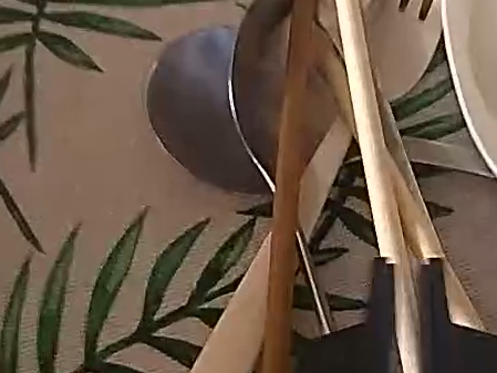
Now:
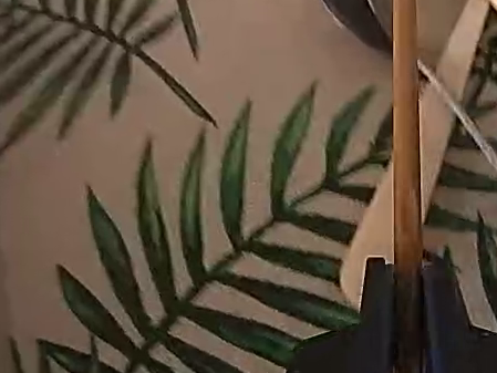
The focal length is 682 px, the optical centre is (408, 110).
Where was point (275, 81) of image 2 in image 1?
[105, 205]
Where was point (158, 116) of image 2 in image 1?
out of view
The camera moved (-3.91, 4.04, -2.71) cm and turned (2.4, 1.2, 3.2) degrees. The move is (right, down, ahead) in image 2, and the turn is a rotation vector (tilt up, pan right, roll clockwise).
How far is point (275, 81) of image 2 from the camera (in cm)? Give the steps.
Same point in image 1: (105, 205)
Lens distortion: too large to triangulate
Depth ≈ 17.4 cm
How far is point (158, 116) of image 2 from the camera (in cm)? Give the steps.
Same point in image 1: out of view, so can't triangulate
Depth ≈ 16.5 cm
